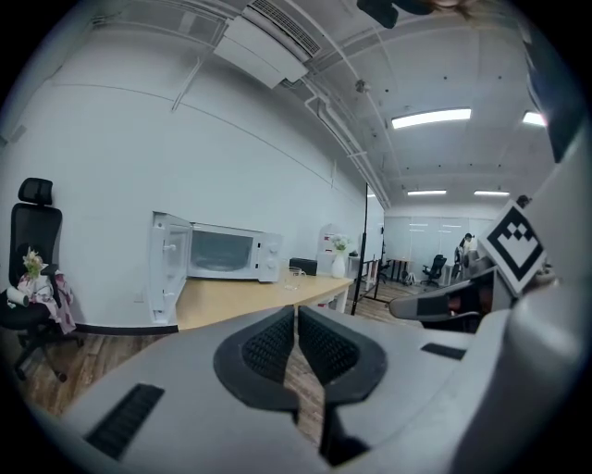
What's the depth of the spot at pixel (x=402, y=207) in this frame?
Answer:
4.63 m.
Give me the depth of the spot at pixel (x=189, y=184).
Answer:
1.01 m.
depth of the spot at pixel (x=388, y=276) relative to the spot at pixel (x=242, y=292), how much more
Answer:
3.91 m.
